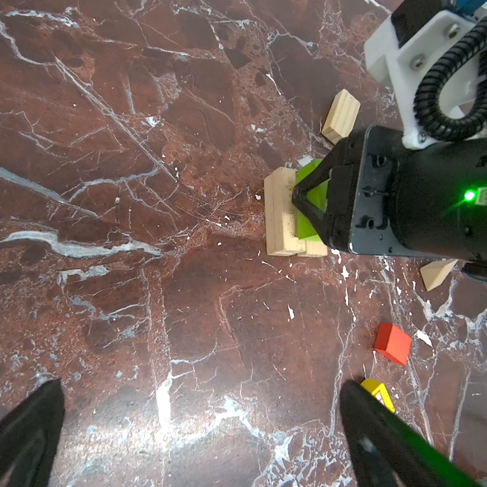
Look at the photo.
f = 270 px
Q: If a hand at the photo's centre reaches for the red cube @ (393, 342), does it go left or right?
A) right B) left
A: A
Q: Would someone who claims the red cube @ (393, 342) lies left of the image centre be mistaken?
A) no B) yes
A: B
